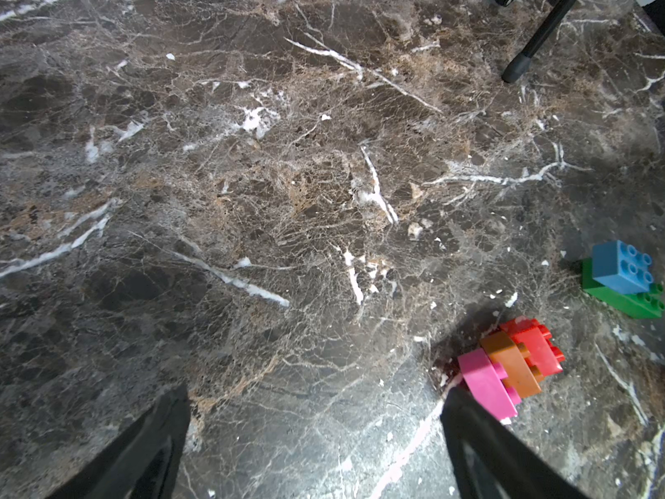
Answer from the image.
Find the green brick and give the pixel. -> (x=626, y=302)
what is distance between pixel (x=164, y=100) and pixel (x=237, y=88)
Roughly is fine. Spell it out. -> fifty-nine millimetres
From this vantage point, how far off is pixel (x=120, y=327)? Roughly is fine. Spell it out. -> one hundred sixty-one millimetres
